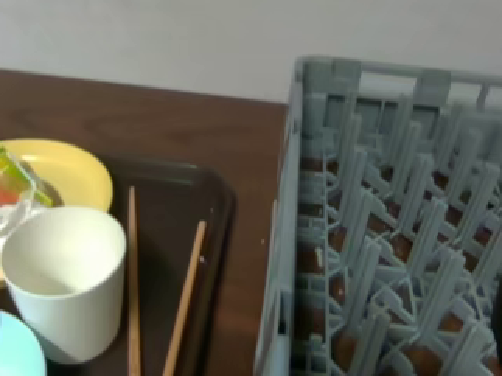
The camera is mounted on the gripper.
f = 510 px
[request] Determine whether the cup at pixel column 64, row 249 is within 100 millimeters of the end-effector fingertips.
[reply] no
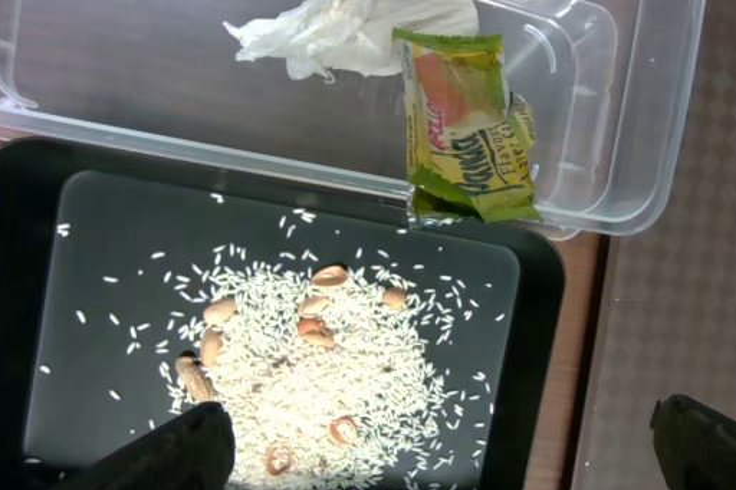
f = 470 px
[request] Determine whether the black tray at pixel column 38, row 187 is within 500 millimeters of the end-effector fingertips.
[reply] yes
